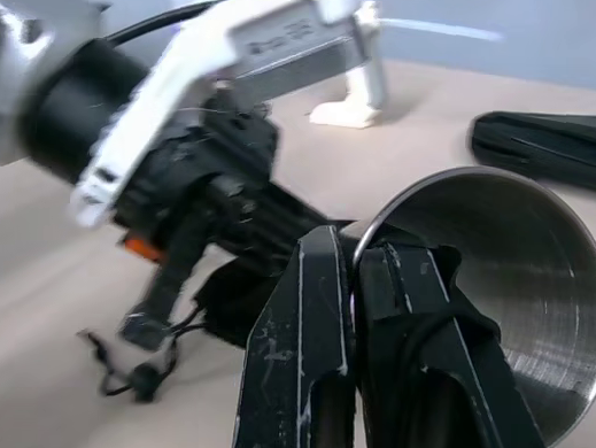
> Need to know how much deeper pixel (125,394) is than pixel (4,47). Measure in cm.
9.3 centimeters
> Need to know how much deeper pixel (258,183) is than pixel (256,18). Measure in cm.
3.2 centimeters
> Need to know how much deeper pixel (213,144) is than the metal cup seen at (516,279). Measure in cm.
2.8 centimeters
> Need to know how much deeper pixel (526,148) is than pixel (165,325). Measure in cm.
21.6 centimeters
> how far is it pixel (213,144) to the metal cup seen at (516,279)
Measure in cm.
9.9 centimeters
